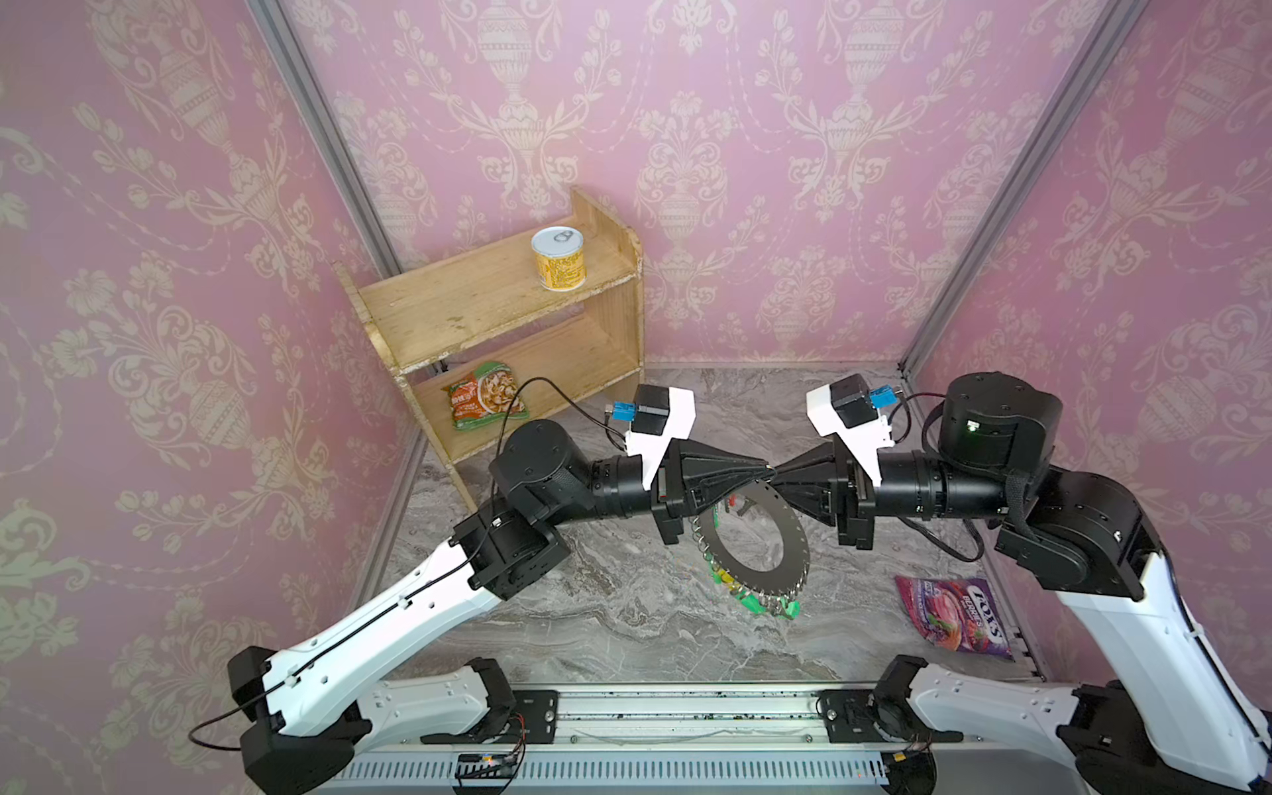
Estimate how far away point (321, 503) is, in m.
0.840
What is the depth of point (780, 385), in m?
1.204
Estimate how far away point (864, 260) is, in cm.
104.7
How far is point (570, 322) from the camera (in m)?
1.030
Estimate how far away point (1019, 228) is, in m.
0.924
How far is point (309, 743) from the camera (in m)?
0.398
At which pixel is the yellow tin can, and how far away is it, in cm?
(560, 253), 70.4 cm
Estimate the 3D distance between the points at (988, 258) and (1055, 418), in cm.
84.0
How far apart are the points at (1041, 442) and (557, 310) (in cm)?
59.0
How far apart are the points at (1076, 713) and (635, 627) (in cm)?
57.2
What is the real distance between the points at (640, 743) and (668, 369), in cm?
79.1
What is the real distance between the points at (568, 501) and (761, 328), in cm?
88.1
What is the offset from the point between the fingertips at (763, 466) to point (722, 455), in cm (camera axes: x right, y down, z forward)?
-3.8, -1.1, -0.6
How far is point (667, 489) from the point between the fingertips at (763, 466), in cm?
9.6
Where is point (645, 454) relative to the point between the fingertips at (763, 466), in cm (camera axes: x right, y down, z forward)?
-10.7, -1.1, 0.2
